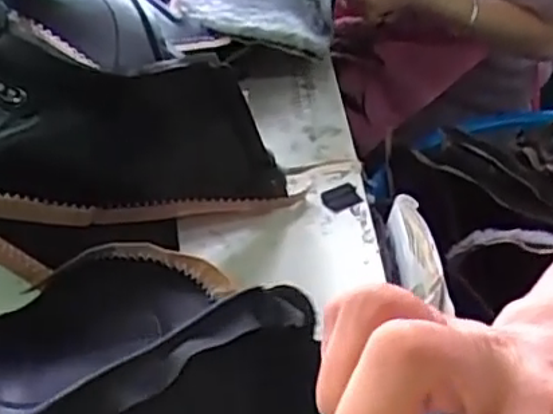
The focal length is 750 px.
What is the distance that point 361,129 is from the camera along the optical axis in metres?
1.047

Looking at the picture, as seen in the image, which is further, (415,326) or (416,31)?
(416,31)

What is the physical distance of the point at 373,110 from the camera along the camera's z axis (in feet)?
3.408

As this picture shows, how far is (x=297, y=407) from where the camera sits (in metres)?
0.235

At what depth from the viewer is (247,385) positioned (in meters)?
0.236

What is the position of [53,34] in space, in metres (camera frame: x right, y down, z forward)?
(-0.163, -0.128, 0.560)

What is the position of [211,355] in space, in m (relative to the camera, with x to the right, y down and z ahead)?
(-0.020, 0.046, 0.238)

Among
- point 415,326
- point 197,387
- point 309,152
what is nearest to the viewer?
point 415,326

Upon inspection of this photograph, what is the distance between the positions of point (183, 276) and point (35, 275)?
12.4cm

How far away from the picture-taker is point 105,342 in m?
0.446

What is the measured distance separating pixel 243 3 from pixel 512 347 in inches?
25.33

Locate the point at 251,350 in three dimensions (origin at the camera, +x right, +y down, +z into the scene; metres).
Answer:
(-0.007, 0.045, 0.241)

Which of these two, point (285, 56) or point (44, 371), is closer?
point (44, 371)

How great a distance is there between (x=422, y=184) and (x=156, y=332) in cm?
63.2

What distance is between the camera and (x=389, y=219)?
60.6cm

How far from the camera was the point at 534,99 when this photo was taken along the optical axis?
106.3 cm

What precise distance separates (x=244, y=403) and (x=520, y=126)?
833mm

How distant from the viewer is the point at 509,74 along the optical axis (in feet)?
3.328

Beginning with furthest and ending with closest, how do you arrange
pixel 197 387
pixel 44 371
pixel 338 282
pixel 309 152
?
pixel 309 152 > pixel 338 282 > pixel 44 371 > pixel 197 387

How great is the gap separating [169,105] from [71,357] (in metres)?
0.171

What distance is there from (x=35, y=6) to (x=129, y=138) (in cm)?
16.2

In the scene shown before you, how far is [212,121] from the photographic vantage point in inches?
20.67

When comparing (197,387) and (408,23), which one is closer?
(197,387)
